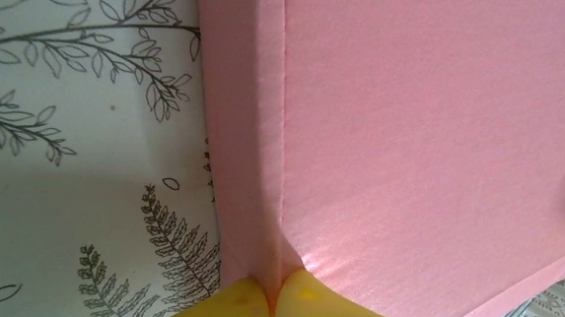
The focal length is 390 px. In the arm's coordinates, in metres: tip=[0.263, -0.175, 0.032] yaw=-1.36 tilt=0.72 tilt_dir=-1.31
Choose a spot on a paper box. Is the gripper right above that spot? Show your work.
Paper box: at (392, 97)
Spot straight below the gripper: (228, 261)
Gap right in the image ≈ 0.027 m
Gap up in the image ≈ 0.046 m
Image right, in the arm's axes = (cos(yaw), sin(yaw)) = (cos(-1.36), sin(-1.36)) = (0.209, -0.978)
Image up, in the arm's axes = (-sin(yaw), cos(yaw)) = (0.978, 0.209)
Move = gap right × image right + gap up × image up = 0.027 × (0.209, -0.978) + 0.046 × (0.978, 0.209) = (0.051, -0.017) m
New position = tip + move = (0.263, -0.175) + (0.051, -0.017) = (0.314, -0.192) m
Length of the move = √(0.051² + (-0.017)²) = 0.054 m
Lined up (within 0.02 m)? 0.054 ≥ 0.02, so no
